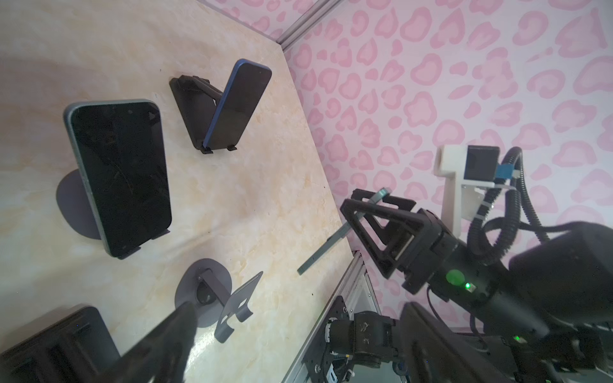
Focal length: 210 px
the small grey stand at (205, 285) L/R of the fingertips: left
nearest fingertip candidate the round stand at (71, 196) vs the phone at (113, 129): phone
the small grey stand at (205, 285) forward distance from tips along the tool axis (cm): 15
